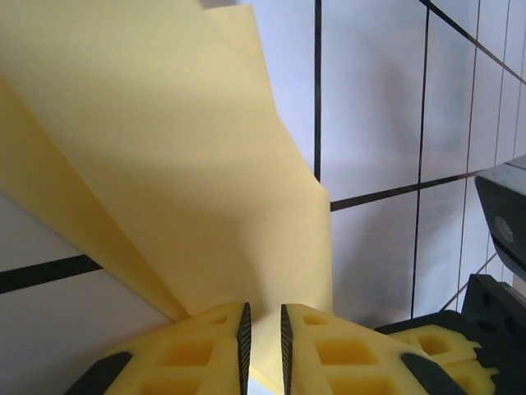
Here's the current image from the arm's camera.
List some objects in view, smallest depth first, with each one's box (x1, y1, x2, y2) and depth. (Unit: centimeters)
1. yellow cloth: [0, 6, 267, 321], 6.0 cm
2. yellow cloth: [0, 0, 332, 392], 8.1 cm

